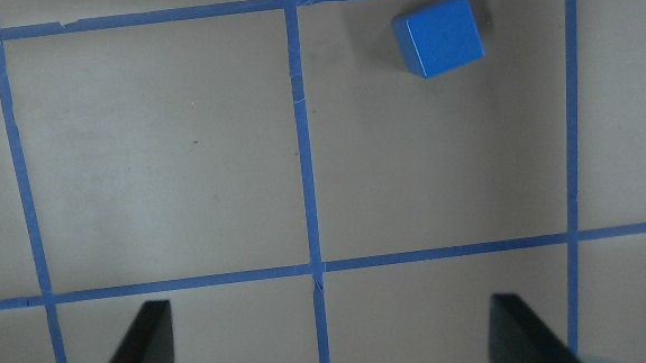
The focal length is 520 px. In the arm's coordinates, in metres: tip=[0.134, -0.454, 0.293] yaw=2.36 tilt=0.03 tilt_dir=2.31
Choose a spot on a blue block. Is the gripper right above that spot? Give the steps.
Blue block: pixel (437, 36)
Spot straight below the gripper: (293, 148)
Error right in the picture ≈ 0.109 m
Error up in the picture ≈ 0.092 m
Picture right, in the arm's axes = (cos(yaw), sin(yaw)) = (cos(2.36), sin(2.36)) = (-0.710, 0.704)
Picture up, in the arm's axes = (-sin(yaw), cos(yaw)) = (-0.704, -0.710)
Move = error right × picture right + error up × picture up = 0.109 × (-0.710, 0.704) + 0.092 × (-0.704, -0.710) = (-0.142, 0.011) m
Target = tip + move = (0.134, -0.454) + (-0.142, 0.011) = (-0.008, -0.443) m
Distance to move = √((-0.142)² + 0.011²) = 0.142 m
Lined up (within 0.02 m)? 0.142 ≥ 0.02, so no
